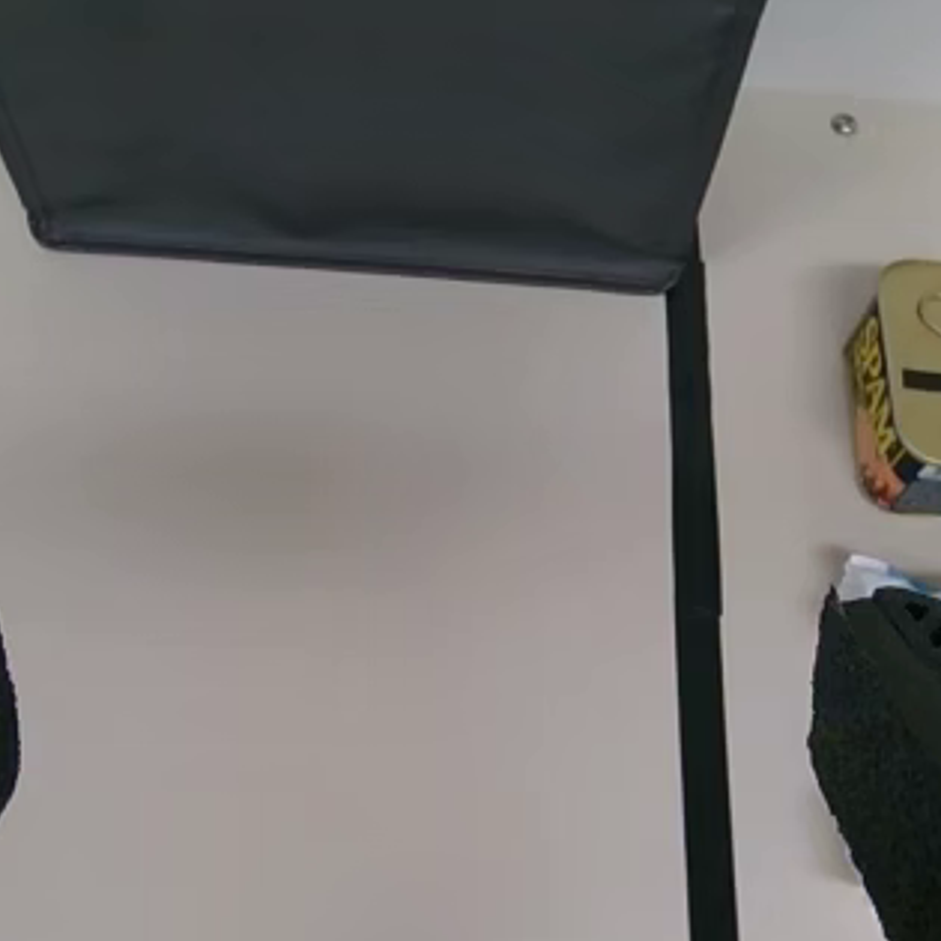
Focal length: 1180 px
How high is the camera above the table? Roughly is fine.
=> The camera is at 43cm.
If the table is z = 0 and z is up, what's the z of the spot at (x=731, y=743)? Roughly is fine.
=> It's 0cm up.
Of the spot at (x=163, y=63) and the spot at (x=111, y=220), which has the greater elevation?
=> The spot at (x=163, y=63) is higher.
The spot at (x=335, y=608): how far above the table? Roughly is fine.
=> Its height is 0cm.
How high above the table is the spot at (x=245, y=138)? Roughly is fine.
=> It's 7cm up.
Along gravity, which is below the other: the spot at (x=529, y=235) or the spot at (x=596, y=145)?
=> It's the spot at (x=529, y=235).
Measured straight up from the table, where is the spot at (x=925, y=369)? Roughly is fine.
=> It's 4cm up.
